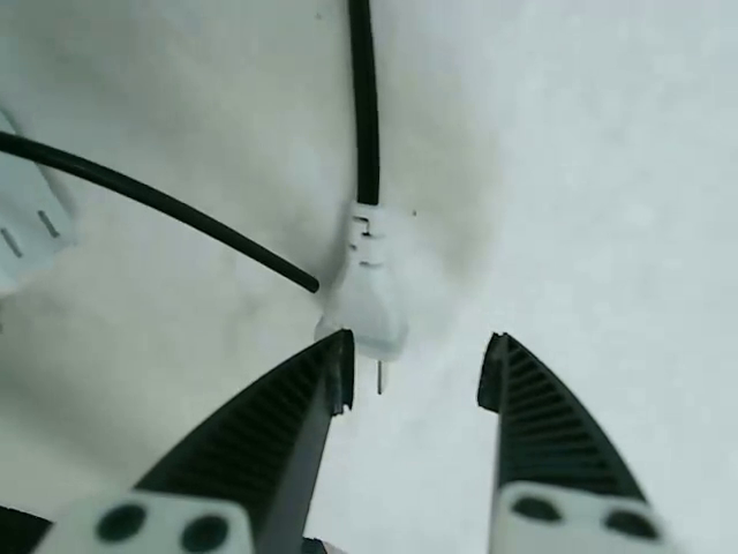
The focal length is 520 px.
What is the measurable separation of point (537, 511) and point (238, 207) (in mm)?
94

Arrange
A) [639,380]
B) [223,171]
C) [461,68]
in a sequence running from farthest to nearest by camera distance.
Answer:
[639,380], [223,171], [461,68]

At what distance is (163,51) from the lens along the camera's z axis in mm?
111

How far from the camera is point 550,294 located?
0.133 meters

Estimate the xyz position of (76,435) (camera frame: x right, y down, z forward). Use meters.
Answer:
(-0.109, 0.063, 0.200)

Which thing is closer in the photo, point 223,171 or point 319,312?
point 223,171

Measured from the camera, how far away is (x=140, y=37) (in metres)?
0.110

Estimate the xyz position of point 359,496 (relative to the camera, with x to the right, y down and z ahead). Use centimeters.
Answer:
(-0.1, 8.6, 20.0)

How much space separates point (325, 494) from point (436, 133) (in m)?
0.148

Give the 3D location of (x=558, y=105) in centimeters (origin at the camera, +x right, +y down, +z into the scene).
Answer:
(4.0, -3.3, 10.6)

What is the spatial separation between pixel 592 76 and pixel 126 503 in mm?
109

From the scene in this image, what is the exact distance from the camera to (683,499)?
0.574 ft

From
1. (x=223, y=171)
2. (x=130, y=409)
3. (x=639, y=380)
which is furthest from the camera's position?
(x=130, y=409)

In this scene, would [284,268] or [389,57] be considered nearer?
[389,57]

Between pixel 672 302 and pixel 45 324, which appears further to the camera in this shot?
pixel 45 324

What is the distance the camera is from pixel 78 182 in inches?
5.23

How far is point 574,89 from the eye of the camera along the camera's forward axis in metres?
0.104

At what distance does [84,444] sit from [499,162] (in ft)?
0.612

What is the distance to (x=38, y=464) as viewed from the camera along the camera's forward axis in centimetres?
21.4

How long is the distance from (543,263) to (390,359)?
0.049 meters

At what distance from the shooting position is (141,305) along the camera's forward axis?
0.156 meters

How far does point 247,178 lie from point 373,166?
0.101 ft

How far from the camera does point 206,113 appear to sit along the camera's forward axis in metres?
0.118
